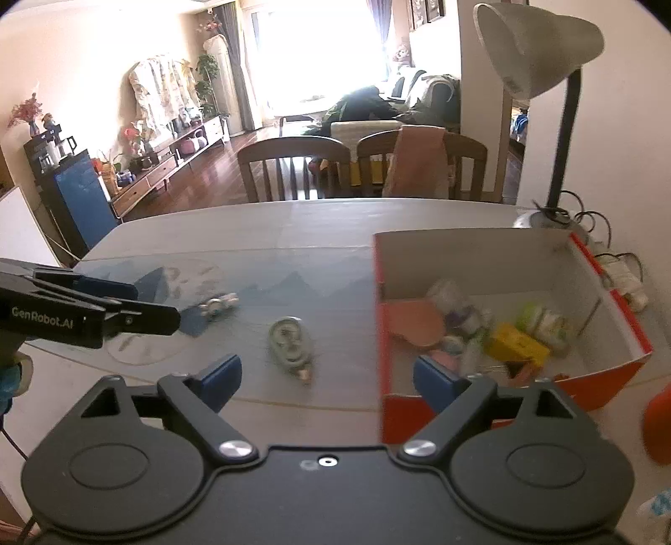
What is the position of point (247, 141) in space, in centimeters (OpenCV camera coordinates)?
(-113.7, -203.3, 397.9)

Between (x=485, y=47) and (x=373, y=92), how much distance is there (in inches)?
80.15

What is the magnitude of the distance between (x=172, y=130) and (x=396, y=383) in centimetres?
393.3

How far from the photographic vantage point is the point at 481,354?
31.2 centimetres

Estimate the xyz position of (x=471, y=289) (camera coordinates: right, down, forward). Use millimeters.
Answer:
(189, 5, 388)

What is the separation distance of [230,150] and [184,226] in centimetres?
372.9

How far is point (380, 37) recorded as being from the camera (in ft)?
10.878

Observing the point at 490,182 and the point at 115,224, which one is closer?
the point at 490,182

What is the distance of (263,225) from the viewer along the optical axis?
596 millimetres

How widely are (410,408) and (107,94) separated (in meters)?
3.567

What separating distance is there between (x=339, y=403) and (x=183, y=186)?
3.421 meters

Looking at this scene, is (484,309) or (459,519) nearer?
(459,519)

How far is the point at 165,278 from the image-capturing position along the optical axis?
20.19 inches

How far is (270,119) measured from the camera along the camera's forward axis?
437.2 cm

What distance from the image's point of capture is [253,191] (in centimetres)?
112.7

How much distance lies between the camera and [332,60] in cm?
363.2

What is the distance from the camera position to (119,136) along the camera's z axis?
7.892ft

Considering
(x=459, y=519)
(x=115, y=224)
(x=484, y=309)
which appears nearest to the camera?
(x=459, y=519)

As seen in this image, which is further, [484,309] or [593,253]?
[593,253]

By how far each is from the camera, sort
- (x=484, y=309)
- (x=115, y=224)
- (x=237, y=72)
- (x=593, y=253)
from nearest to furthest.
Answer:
(x=484, y=309), (x=593, y=253), (x=115, y=224), (x=237, y=72)

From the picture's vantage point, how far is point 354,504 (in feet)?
0.141

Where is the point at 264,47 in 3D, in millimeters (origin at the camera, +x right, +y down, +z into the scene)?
(-941, -3518, 3570)

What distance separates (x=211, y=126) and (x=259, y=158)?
3.326 metres
